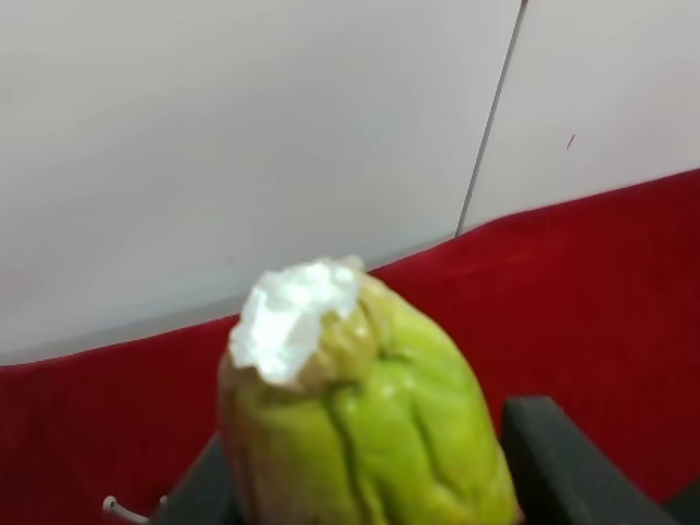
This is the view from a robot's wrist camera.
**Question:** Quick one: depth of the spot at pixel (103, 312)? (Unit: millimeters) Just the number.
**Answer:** 534

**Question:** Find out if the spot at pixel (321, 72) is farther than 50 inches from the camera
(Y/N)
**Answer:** N

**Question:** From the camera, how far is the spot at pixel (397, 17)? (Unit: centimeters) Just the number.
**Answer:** 48.7

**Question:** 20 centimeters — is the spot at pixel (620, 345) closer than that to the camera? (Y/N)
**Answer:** N

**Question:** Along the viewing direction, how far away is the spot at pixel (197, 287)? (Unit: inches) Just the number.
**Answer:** 21.9

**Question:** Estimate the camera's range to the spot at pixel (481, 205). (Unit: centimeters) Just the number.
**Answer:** 62.7

